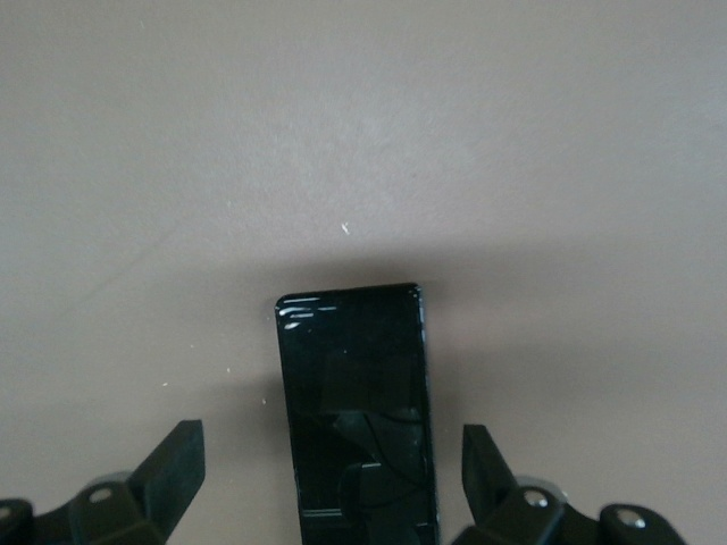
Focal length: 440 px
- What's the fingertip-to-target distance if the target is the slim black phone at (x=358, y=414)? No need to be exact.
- ~5 centimeters.
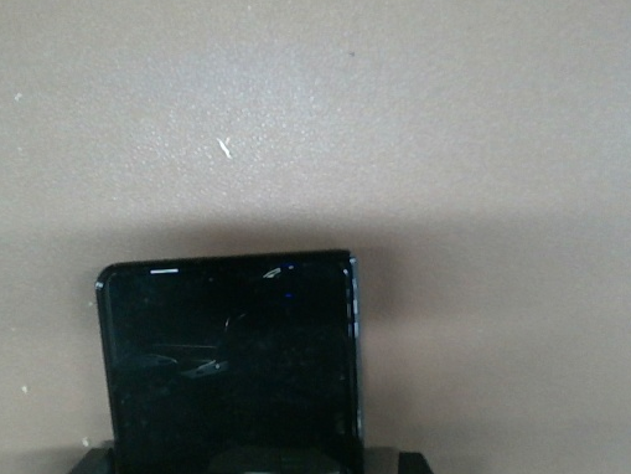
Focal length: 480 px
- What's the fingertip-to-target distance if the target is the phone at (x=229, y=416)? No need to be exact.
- ~4 centimeters.
